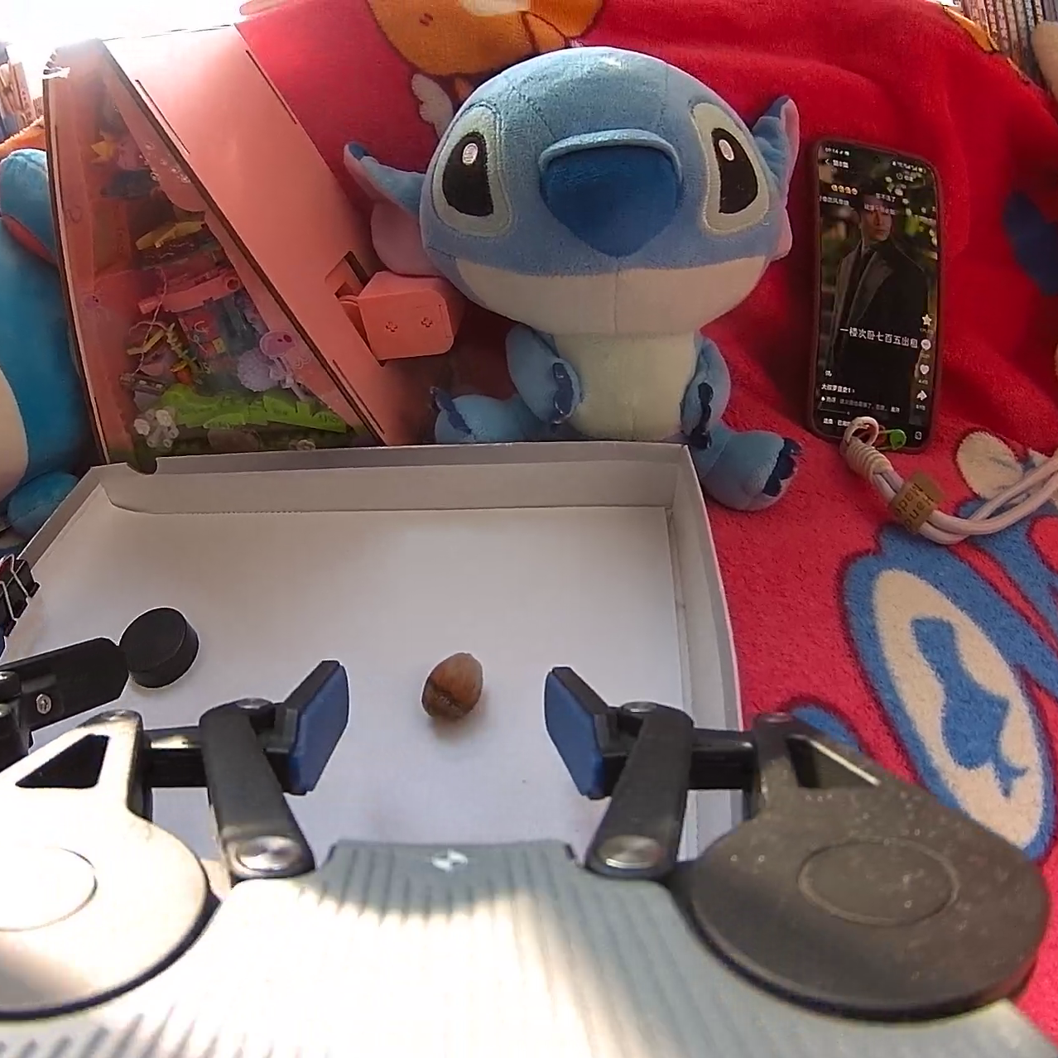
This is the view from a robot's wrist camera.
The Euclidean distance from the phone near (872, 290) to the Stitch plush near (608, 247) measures 17.8cm.
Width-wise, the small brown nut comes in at 1.9cm.
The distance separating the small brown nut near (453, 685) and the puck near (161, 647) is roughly 12.0cm.
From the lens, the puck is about 22.4cm away.
